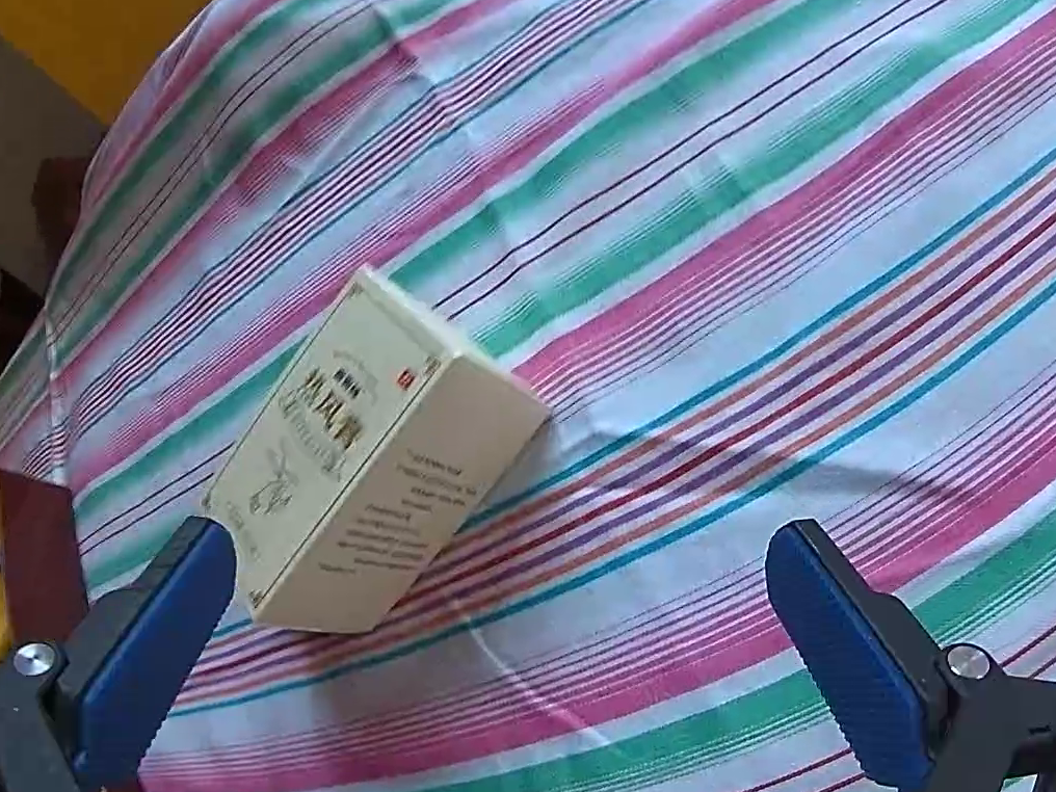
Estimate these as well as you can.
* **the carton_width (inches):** 2.7
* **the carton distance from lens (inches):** 6.3
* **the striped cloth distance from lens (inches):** 6.9
